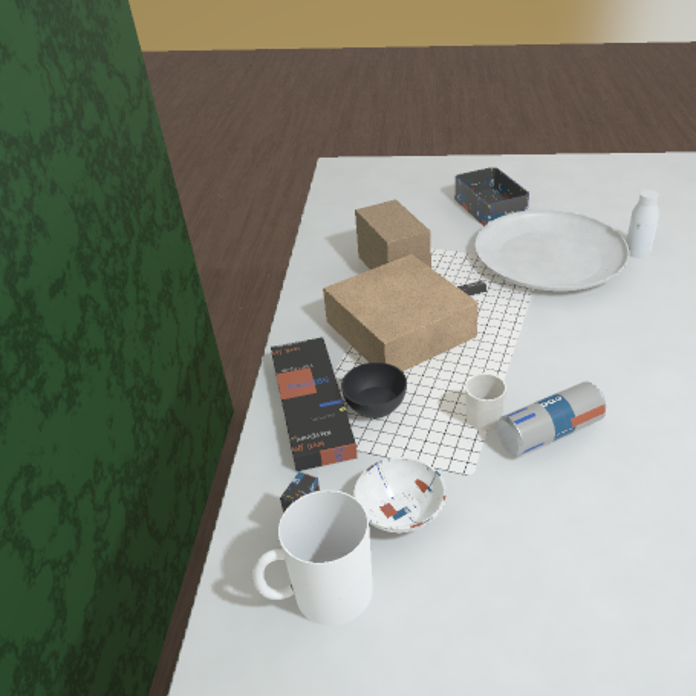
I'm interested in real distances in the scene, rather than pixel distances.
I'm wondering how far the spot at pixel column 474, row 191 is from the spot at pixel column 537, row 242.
22 centimetres
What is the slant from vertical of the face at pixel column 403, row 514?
90 deg
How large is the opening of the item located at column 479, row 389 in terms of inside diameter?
5 centimetres
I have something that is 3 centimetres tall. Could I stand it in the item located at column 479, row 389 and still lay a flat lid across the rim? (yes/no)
Yes
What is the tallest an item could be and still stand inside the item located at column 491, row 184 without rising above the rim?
4 centimetres
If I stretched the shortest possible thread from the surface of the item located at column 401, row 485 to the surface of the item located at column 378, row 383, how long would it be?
8 centimetres
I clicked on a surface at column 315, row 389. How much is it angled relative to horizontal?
0 deg
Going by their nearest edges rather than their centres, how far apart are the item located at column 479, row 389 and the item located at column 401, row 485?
11 centimetres
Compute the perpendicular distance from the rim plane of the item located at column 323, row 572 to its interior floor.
10 centimetres
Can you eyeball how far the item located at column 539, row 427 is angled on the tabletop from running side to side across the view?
25 deg
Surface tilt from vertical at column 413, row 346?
0 deg
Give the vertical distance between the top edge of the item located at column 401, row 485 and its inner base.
3 centimetres
